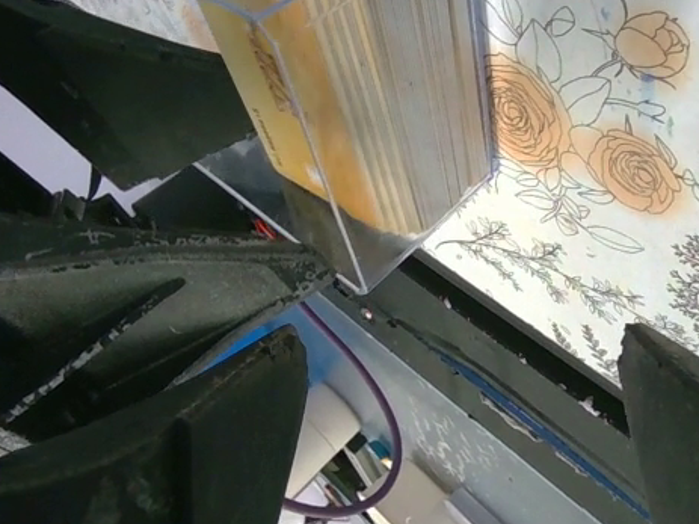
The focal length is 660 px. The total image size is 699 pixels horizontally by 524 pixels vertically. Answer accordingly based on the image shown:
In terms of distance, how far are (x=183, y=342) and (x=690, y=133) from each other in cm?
13.6

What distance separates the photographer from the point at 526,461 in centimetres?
38.8

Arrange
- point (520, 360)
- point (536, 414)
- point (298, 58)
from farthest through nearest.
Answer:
point (536, 414) > point (520, 360) > point (298, 58)

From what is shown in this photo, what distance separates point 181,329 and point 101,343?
18 millimetres

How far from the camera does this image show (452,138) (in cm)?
19.0

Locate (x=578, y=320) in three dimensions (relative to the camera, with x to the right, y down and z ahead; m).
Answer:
(0.087, 0.023, 0.239)

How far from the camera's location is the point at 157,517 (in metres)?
0.084

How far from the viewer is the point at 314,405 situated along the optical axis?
2.541ft

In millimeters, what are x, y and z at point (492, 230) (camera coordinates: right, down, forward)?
(55, -12, 246)

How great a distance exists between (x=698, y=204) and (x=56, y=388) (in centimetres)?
16.8

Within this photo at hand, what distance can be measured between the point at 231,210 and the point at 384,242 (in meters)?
0.274

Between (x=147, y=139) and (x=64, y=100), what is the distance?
0.085 feet

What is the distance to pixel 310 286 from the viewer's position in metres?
0.170

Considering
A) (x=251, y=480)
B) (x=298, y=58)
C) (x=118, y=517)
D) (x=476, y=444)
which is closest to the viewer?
(x=118, y=517)

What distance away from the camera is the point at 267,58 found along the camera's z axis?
149 millimetres

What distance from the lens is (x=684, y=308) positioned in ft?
0.607

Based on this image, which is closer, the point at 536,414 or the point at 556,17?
the point at 556,17

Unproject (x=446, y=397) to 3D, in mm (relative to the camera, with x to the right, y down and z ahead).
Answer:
(65, 90, 432)

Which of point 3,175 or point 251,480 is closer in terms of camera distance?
point 251,480

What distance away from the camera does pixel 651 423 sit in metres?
0.118

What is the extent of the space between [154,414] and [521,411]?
0.286 metres

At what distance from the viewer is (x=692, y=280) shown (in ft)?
0.572
